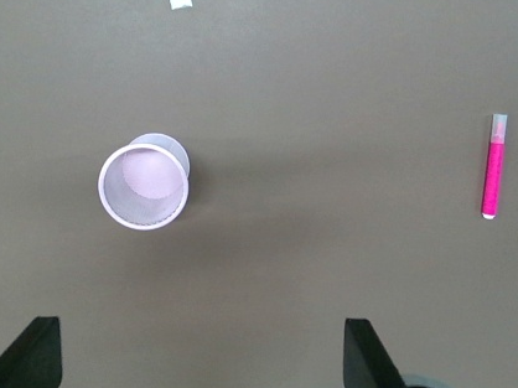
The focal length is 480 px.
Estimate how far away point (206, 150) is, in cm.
58.2
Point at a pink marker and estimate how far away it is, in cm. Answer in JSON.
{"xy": [498, 118], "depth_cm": 58.4}
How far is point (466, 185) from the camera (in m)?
0.601
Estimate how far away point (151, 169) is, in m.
0.578
